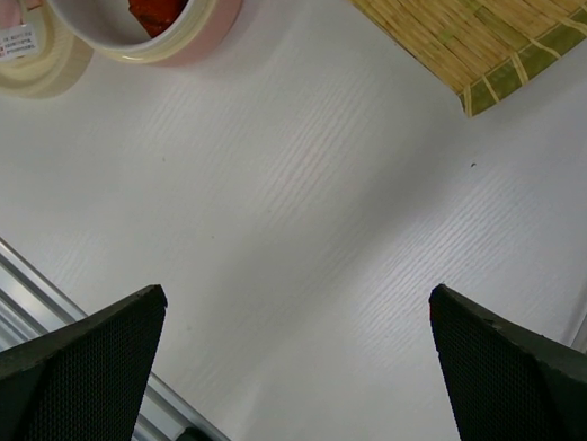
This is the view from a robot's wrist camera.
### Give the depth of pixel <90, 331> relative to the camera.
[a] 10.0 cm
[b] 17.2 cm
a

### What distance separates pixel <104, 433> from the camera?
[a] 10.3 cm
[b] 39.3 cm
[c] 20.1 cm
a

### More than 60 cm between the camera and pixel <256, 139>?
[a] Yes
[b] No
b

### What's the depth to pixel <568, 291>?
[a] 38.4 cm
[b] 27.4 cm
b

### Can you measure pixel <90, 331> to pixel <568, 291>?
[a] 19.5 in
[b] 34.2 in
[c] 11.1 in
c

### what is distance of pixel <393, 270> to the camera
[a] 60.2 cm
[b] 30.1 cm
b

